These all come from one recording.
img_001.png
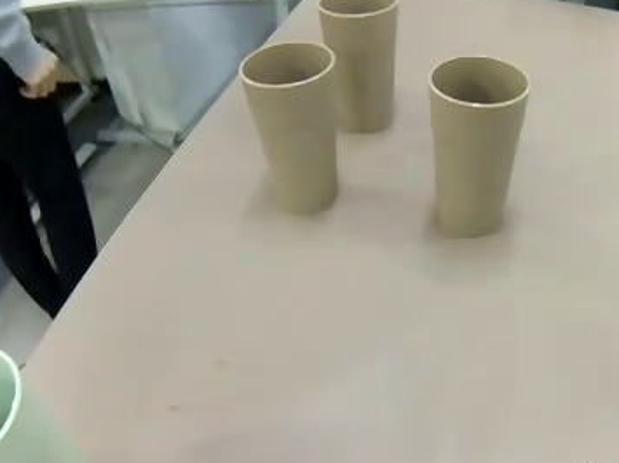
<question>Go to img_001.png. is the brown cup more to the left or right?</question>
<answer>Right.</answer>
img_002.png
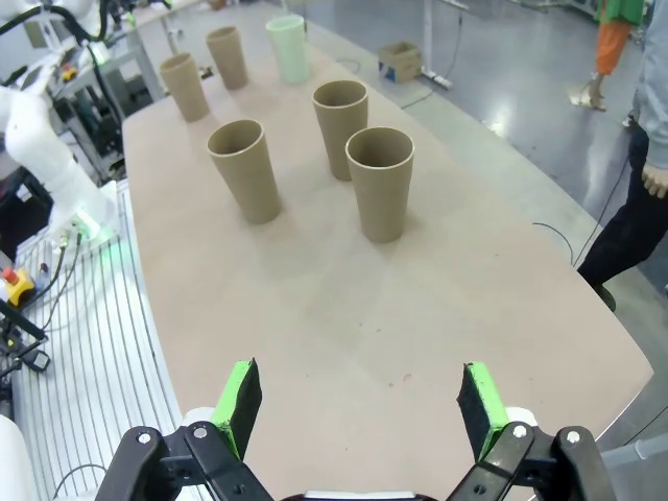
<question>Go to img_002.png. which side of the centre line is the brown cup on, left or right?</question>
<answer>Left.</answer>
